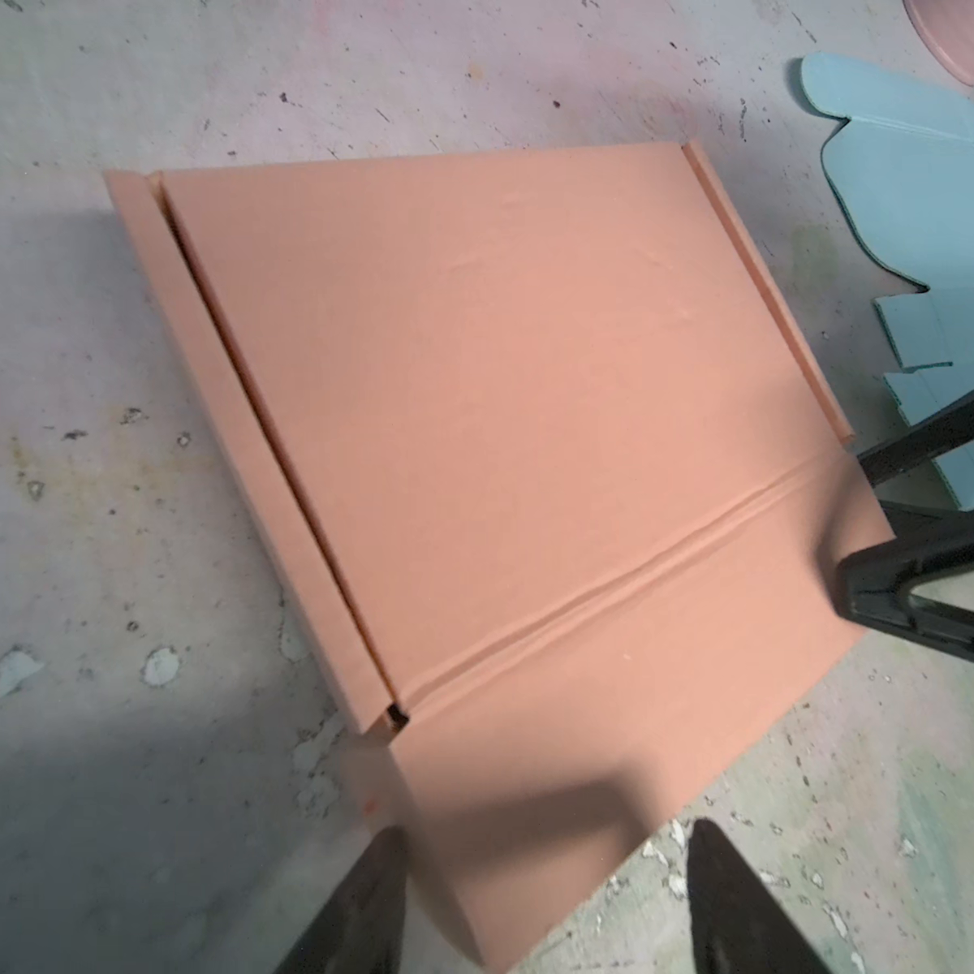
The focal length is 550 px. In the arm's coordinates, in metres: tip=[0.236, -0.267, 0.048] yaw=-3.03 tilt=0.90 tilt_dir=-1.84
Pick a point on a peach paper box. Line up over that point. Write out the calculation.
Peach paper box: at (528, 420)
Where the gripper would land: (538, 849)
Gap right in the picture: about -0.004 m
Gap up in the picture: about 0.076 m
Picture right, in the arm's axes = (cos(yaw), sin(yaw)) = (cos(-3.03), sin(-3.03)) = (-0.994, -0.111)
Picture up, in the arm's axes = (-sin(yaw), cos(yaw)) = (0.111, -0.994)
Move = gap right * picture right + gap up * picture up = -0.004 * (-0.994, -0.111) + 0.076 * (0.111, -0.994) = (0.012, -0.075) m
Target = tip + move = (0.236, -0.267) + (0.012, -0.075) = (0.248, -0.342) m
Distance to move = sqrt(0.012^2 + (-0.075)^2) = 0.076 m
Lined up before moving (within 0.02 m)? 0.076 >= 0.02, so no
